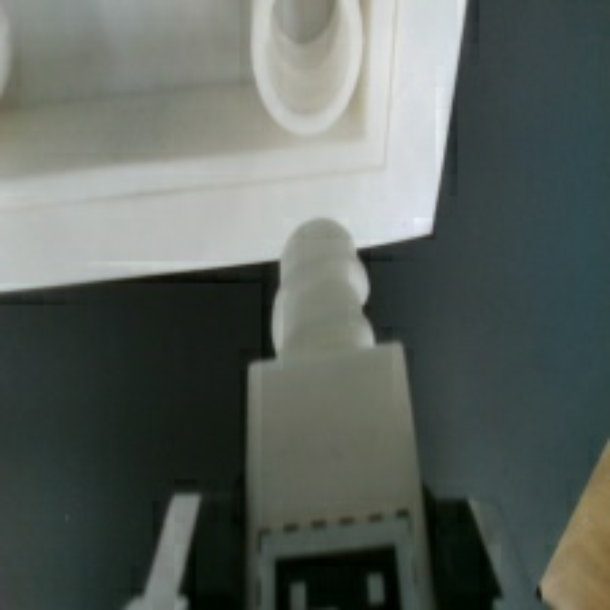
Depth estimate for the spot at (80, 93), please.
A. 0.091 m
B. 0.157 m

B

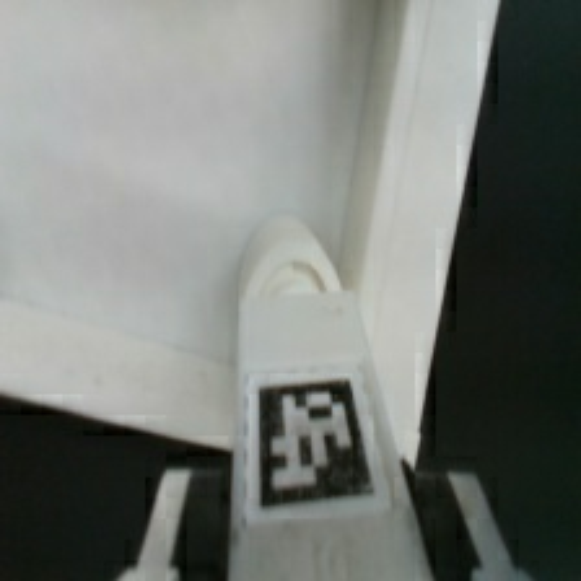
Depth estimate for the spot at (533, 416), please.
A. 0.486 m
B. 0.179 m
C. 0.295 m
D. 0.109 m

B

